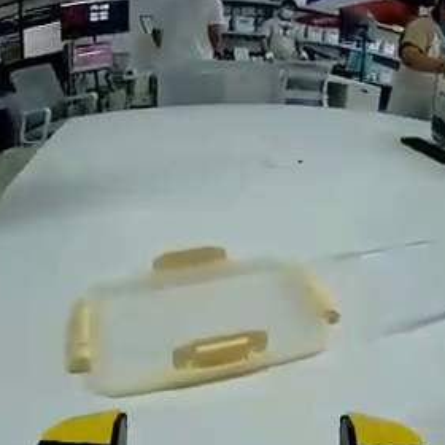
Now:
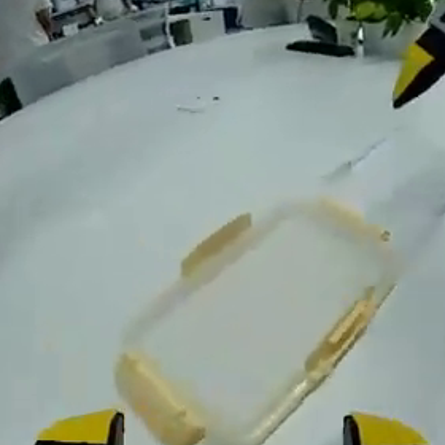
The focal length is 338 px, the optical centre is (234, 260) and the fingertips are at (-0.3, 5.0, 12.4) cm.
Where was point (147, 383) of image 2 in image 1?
[80, 317]
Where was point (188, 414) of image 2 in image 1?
[86, 346]
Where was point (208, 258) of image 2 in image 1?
[180, 268]
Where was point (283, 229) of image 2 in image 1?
[255, 276]
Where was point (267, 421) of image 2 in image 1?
[127, 385]
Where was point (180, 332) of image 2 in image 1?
[127, 307]
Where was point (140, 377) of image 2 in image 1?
[80, 313]
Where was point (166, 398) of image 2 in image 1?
[83, 330]
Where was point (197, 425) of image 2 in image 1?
[85, 356]
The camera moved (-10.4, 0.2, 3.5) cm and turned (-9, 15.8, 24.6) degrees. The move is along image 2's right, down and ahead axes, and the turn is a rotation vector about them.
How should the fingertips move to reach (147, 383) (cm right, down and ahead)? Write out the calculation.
Same point in image 1: (80, 317)
Lens distortion: noticeable, but triangulation still works here
Without the rotation = (80, 317) rotated by (9, -15.8, -24.6) degrees = (-7, 358)
Disparity in x = -7 - 147 = -154 px
Pixels from centre = -7 - 234 = -241 px
Depth = (focal length * move right - pixels from centre * move ahead) / disparity = (338 * (-10.4) - (-241) * 3.5) / (-154) = (-3515.2 - (-843.5)) / (-154) = -2671.7 / (-154) = 17.3 cm
Right of the camera: about -4.9 cm
Down from the camera: about 6.8 cm
Offset = (right, down, depth) - fingertips = (-4.9, 6.8, 17.3) - (-0.3, 5.0, 12.4) = (-4.6, 1.8, 4.9) cm
Between the fingers? no
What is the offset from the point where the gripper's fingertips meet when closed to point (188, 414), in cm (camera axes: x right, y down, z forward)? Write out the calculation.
Same point in image 1: (86, 346)
Lens distortion: noticeable, but triangulation still works here
Without the rotation = (86, 346) rotated by (9, -15.8, -24.6) degrees = (17, 382)
Disparity in x = 17 - 188 = -171 px
Pixels from centre = 17 - 234 = -217 px
Depth = (focal length * move right - pixels from centre * move ahead) / disparity = (338 * (-10.4) - (-217) * 3.5) / (-171) = (-3515.2 - (-759.5)) / (-171) = -2755.7 / (-171) = 16.1 cm
Right of the camera: about -2.4 cm
Down from the camera: about 7.9 cm
Offset = (right, down, depth) - fingertips = (-2.4, 7.9, 16.1) - (-0.3, 5.0, 12.4) = (-2.1, 2.9, 3.7) cm
Between the fingers? no
